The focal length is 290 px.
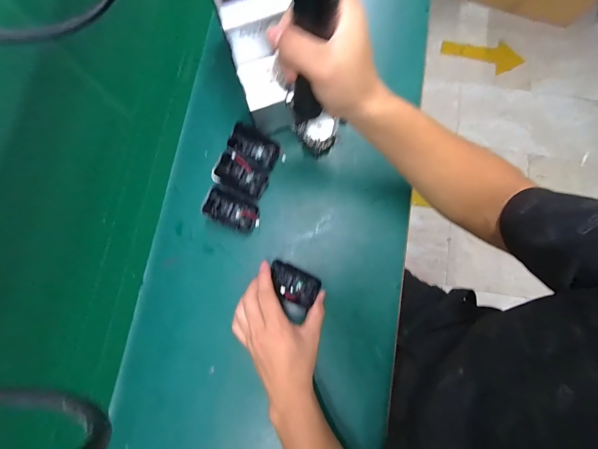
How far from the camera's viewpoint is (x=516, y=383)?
0.746 ft

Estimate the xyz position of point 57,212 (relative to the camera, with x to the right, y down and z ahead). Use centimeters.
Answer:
(-36.2, -1.9, 43.3)

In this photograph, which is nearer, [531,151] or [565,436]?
[565,436]

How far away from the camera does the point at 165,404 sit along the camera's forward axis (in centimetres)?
36.9

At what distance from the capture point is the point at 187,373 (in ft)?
1.227

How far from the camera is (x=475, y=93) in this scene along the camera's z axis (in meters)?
1.250

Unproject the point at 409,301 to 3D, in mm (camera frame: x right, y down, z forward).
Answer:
(197, 137, 513)

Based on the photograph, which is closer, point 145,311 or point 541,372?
point 541,372

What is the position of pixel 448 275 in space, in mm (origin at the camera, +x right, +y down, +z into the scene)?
(587, 201, 1132)

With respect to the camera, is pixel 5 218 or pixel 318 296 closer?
pixel 318 296

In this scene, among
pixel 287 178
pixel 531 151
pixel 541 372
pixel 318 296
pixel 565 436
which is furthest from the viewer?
pixel 531 151

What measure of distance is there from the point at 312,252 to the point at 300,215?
0.176ft

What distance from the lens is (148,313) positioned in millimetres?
375

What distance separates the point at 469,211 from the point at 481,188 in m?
0.028

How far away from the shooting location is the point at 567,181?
122.5cm

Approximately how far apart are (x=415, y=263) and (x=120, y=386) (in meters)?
1.077

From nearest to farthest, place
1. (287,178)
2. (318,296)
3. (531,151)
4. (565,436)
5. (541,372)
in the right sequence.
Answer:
(565,436) → (541,372) → (318,296) → (287,178) → (531,151)

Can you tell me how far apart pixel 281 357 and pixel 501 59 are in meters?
1.626

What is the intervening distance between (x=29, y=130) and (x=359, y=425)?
64.4 cm

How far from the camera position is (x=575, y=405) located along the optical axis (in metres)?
0.182

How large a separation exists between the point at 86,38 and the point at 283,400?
612mm

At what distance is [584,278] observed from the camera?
0.216 m

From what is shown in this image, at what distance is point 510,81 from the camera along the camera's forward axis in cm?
133.5
